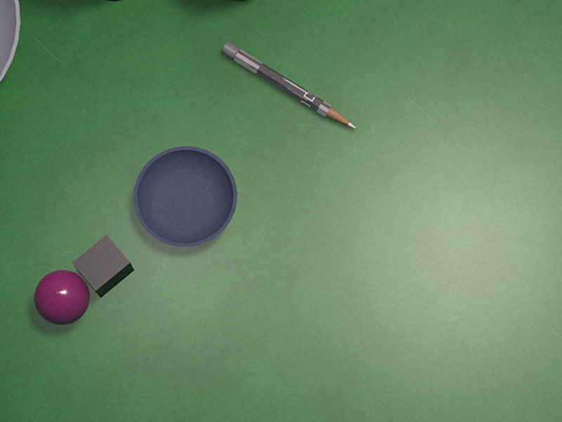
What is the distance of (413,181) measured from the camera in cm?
112.9

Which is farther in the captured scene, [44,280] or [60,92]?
[60,92]

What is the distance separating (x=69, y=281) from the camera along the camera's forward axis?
107.0cm

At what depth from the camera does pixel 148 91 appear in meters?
1.15

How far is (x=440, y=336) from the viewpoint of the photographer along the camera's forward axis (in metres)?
1.10

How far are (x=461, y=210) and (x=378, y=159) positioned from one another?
0.259ft

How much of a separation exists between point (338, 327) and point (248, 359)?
75 millimetres

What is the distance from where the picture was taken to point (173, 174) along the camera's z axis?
1.13 meters

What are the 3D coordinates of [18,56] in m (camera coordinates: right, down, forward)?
(-0.216, -0.127, 1.153)

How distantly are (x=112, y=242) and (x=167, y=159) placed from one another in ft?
0.28

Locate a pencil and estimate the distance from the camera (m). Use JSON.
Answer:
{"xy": [283, 83], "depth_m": 1.137}

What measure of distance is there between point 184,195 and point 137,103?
8.9cm

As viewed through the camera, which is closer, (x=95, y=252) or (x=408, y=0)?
(x=95, y=252)

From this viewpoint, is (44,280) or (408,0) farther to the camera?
(408,0)

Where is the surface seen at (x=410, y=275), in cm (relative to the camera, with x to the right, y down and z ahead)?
(10.3, 5.1, 111.2)

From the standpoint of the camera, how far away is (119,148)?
44.69 inches

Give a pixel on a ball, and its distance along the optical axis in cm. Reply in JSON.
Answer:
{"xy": [62, 297], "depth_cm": 106.4}

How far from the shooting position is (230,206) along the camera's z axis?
3.635 ft

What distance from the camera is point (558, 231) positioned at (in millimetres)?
1120
